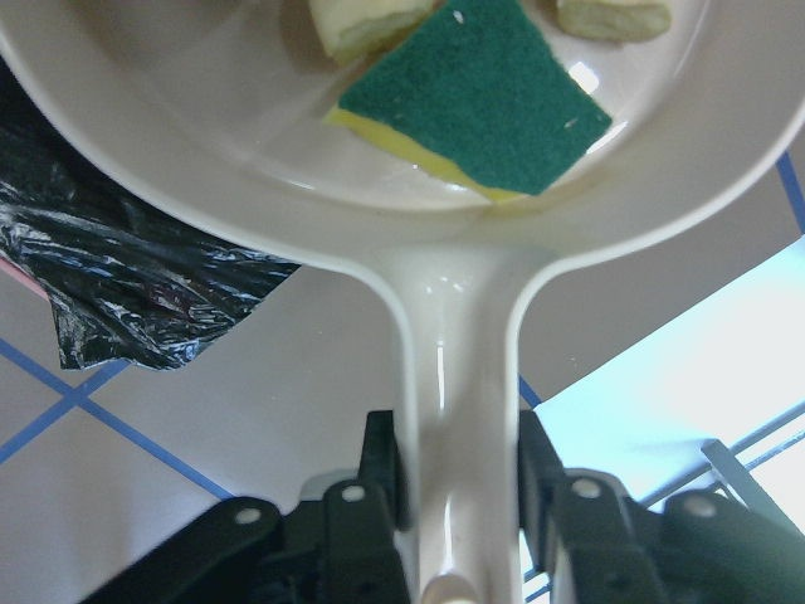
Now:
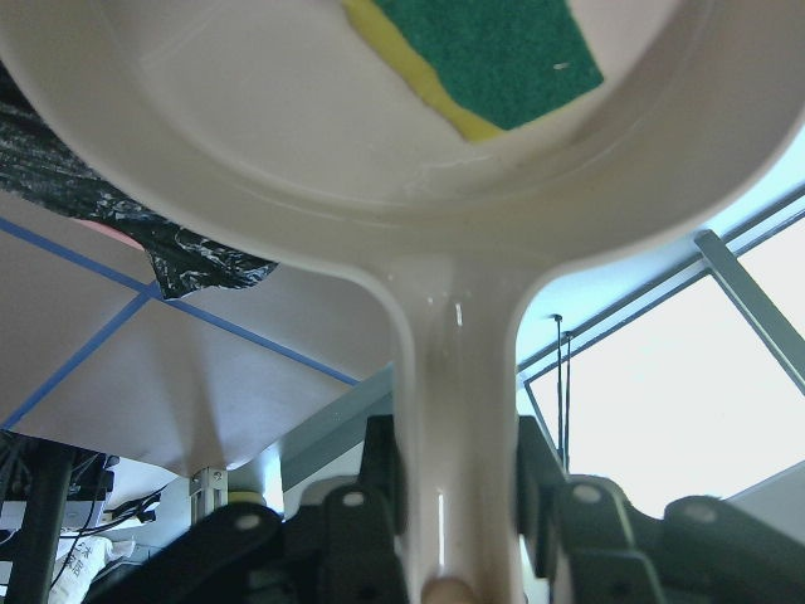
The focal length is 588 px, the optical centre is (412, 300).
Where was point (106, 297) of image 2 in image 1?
[21, 400]
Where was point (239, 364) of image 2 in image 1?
[168, 510]
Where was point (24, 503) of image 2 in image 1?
out of view
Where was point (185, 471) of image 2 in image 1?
out of view
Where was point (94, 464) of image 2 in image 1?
out of view
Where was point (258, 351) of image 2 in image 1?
[193, 495]
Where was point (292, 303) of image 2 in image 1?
[241, 434]
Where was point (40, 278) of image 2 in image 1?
out of view
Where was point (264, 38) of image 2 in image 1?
out of view
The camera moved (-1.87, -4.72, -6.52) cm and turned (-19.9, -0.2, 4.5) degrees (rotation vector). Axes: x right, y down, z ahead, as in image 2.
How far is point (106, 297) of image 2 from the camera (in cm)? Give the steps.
In image 1: (21, 400)
Lens distortion: small
Corrected for the turn = (21, 400) rotated by (19.9, 0.2, -4.5) degrees = (28, 224)
Disparity in x = 28 - 106 = -78 px
Pixels from centre = 28 - 412 = -384 px
Depth = (focal length * move right - pixels from centre * move ahead) / disparity = (588 * (-1.87) - (-384) * (-6.52)) / (-78) = (-1099.56 - 2503.68) / (-78) = -3603.24 / (-78) = 46.2 cm
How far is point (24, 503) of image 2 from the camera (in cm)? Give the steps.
In image 1: out of view, so can't triangulate
Depth by eye ~ 65.2 cm
